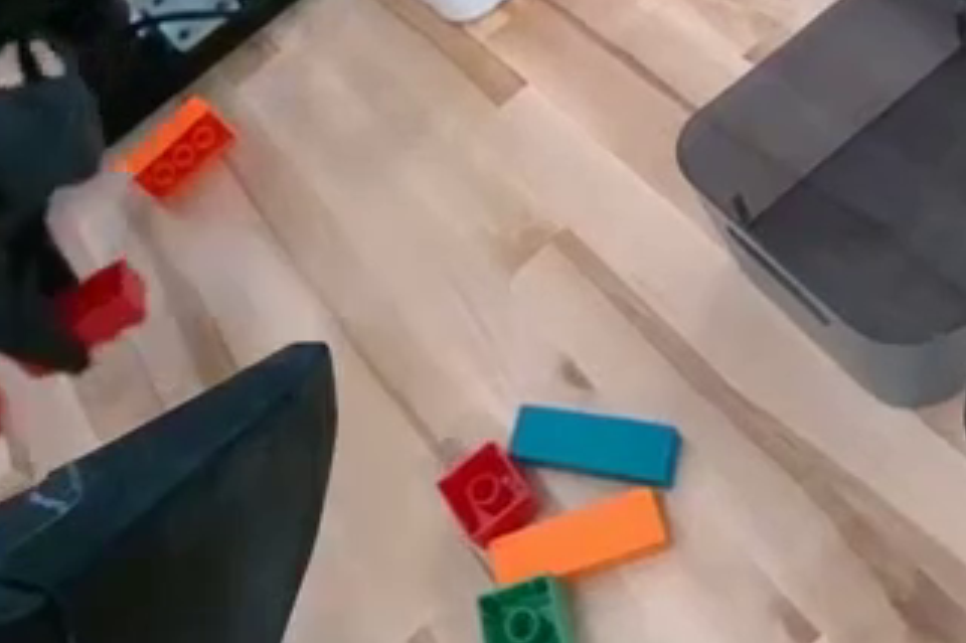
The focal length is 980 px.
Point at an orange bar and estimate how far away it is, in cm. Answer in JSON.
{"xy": [590, 538], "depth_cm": 39.7}
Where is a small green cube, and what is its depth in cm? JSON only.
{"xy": [520, 611], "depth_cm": 38.3}
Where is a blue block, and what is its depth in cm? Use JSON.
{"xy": [602, 445], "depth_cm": 41.9}
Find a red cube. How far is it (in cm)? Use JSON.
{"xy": [487, 490], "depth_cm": 42.2}
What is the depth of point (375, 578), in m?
0.432
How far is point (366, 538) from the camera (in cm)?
44.4
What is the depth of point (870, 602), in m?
0.367
